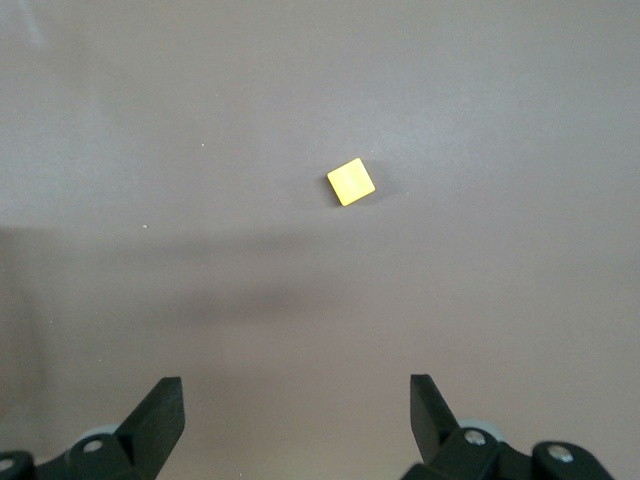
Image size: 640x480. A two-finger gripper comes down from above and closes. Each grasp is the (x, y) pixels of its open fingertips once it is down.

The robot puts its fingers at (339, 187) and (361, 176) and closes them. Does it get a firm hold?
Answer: No

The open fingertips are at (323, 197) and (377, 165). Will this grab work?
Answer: Yes

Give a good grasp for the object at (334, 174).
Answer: [[329, 193], [372, 170]]

